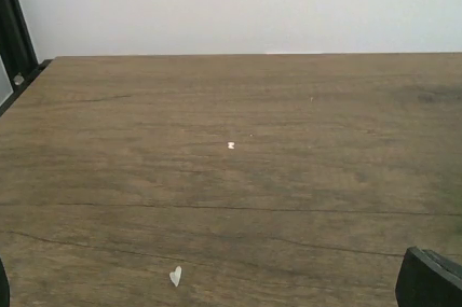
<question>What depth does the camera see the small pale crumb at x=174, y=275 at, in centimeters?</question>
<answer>23.3 cm.</answer>
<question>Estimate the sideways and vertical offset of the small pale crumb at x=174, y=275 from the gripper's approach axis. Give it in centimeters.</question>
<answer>Left 1.5 cm and down 10.2 cm.</answer>
